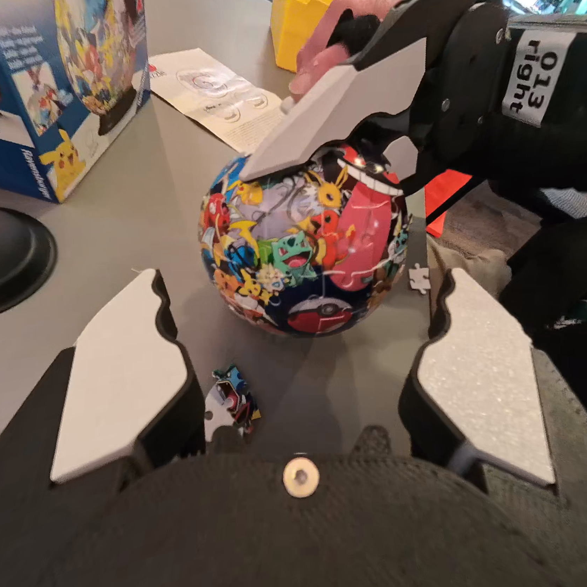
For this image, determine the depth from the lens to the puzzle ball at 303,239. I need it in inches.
About 4.6 inches.
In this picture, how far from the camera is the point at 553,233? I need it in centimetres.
About 32.0 centimetres.
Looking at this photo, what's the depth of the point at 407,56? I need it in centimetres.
About 11.9 centimetres.
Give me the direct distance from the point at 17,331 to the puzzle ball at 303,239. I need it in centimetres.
About 18.6 centimetres.
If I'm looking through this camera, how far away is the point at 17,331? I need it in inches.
About 7.0 inches.
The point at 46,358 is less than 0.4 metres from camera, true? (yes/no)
Yes.
